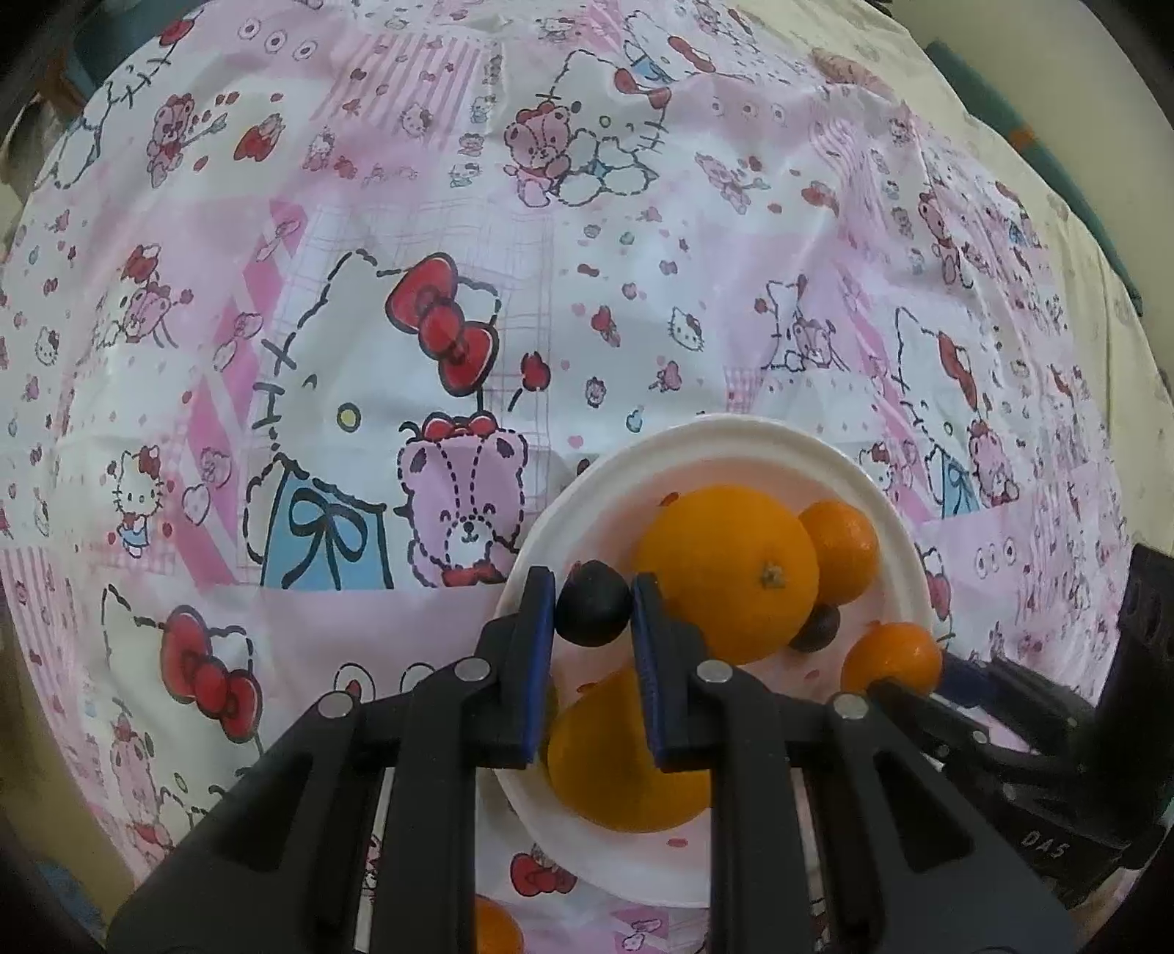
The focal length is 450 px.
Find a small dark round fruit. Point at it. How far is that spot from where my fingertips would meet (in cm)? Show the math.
Where the fingertips would meet: at (588, 589), depth ≈ 13.1 cm
Small dark round fruit: at (593, 607), depth ≈ 11.0 cm
Forward = object depth − fingertip depth = 11.0 − 13.1 = -2.1 cm
Right of the fingertips ≈ 0.1 cm
Down from the fingertips ≈ -0.1 cm
Straight-line distance = √(forward² + right² + down²) = √((-2.1)² + 0.1² + (-0.1)²) = 2.1 cm
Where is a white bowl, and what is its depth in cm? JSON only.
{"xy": [601, 514], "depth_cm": 15.0}
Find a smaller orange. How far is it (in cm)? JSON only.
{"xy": [902, 650], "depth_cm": 13.0}
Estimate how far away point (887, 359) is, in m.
0.223
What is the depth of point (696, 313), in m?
0.176
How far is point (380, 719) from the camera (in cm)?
6.8
